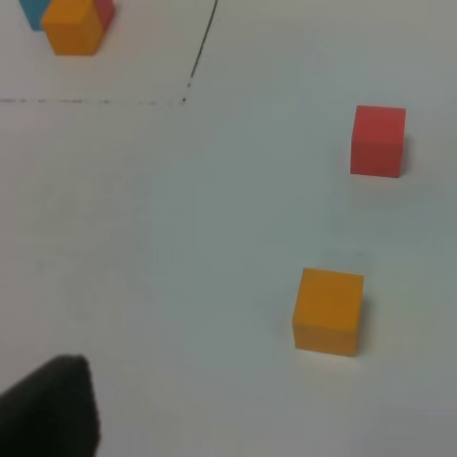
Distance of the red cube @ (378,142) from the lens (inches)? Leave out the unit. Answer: 17.6
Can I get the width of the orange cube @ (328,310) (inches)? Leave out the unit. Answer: 1.6
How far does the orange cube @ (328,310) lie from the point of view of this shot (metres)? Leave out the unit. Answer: 0.356
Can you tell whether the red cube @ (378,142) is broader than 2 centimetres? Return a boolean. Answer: true
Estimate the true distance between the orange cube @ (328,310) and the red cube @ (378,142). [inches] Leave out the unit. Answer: 6.0
